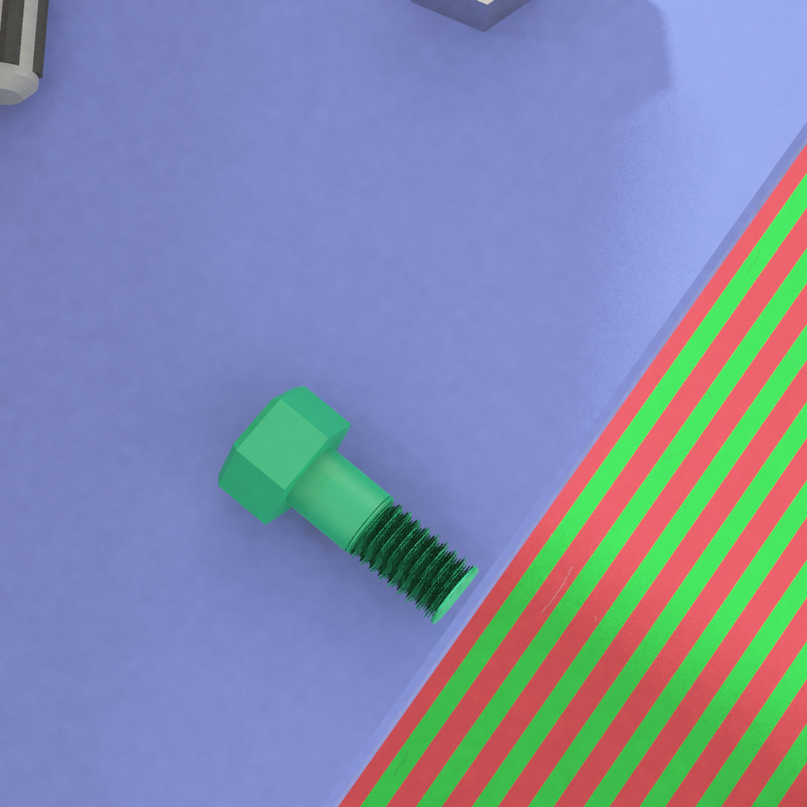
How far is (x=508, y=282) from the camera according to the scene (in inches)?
19.52

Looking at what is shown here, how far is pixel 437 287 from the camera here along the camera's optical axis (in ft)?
1.626

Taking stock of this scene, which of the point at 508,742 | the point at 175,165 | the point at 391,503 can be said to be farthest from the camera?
the point at 508,742

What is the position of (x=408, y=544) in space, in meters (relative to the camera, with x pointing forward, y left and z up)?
(0.464, -0.001, -0.030)

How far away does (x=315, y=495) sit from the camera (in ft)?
1.528

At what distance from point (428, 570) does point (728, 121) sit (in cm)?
12.9

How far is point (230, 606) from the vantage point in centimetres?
48.0

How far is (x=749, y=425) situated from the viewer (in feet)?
3.769

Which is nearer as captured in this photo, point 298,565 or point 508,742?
point 298,565

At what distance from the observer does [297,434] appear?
463 mm

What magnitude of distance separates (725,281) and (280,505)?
728 millimetres

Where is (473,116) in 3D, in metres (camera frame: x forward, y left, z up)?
(0.504, -0.016, 0.066)

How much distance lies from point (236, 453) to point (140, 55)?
0.104 meters

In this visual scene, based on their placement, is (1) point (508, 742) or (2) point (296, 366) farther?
(1) point (508, 742)

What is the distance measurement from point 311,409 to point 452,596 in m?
0.050

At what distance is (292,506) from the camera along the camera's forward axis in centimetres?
47.1

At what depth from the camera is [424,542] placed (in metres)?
0.468
